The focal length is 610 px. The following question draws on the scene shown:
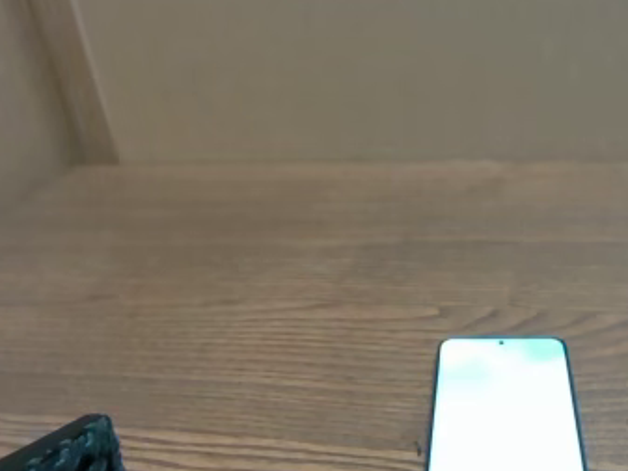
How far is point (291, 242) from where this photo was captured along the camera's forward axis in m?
0.516

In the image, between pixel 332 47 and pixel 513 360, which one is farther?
pixel 332 47

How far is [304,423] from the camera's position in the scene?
33.5 cm

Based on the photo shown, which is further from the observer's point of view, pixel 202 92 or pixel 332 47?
pixel 202 92

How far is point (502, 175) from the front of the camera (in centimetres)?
56.1

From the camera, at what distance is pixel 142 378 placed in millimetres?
397

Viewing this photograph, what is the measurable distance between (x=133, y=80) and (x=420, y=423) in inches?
20.87

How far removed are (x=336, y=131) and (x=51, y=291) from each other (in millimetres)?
304

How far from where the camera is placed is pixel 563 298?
1.254ft

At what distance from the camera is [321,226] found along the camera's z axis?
53.5 centimetres

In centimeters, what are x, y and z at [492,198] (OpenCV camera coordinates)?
(16.0, -3.3, 52.6)

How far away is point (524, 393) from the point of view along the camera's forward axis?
0.305m

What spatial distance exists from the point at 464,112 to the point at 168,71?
0.319 m

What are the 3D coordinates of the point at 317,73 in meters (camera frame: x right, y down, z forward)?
(0.006, -0.165, 0.624)

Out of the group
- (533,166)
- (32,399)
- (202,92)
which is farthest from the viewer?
(202,92)

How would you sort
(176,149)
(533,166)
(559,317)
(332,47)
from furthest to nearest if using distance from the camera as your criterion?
(176,149)
(332,47)
(533,166)
(559,317)

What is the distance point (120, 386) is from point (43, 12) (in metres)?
0.480

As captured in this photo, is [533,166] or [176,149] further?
[176,149]

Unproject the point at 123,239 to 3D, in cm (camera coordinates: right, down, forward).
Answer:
(-16.6, 0.3, 57.9)

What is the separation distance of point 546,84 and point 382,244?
0.234 meters

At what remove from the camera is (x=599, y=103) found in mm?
542

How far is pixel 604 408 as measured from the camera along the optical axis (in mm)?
297

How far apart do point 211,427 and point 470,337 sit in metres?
0.159
